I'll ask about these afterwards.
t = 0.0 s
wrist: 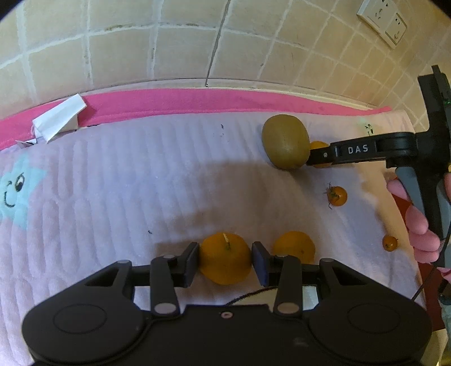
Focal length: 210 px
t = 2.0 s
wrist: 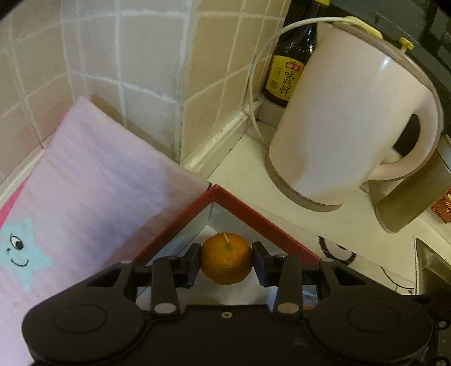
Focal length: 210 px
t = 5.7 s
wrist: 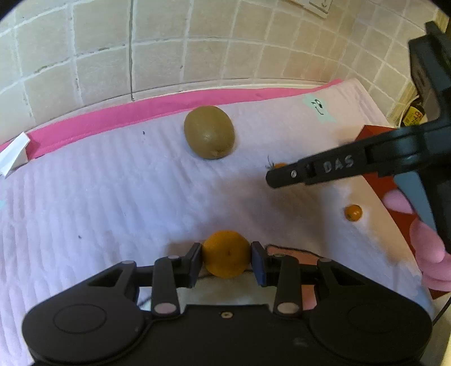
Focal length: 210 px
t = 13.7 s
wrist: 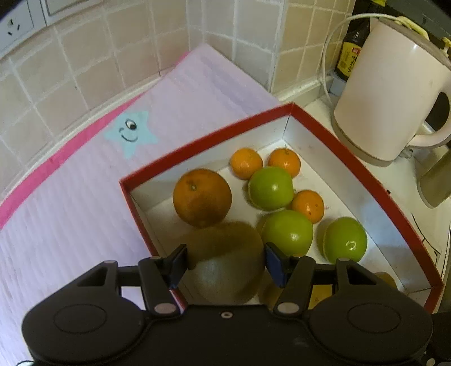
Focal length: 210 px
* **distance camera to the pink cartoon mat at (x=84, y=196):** 23.3 centimeters
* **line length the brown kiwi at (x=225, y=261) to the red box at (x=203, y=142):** 12.7 centimeters
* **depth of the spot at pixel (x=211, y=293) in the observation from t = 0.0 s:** 14.9 centimeters
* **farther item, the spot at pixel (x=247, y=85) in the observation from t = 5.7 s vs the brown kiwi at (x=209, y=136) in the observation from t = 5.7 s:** the spot at pixel (x=247, y=85) in the observation from t = 5.7 s
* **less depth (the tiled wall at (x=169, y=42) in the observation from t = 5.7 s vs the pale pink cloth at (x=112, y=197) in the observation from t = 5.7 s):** the pale pink cloth
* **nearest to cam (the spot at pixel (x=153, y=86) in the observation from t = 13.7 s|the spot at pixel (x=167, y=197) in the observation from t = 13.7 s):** the spot at pixel (x=167, y=197) in the observation from t = 13.7 s
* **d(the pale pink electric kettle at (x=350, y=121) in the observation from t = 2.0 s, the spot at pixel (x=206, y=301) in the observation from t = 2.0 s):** 23.3 centimeters
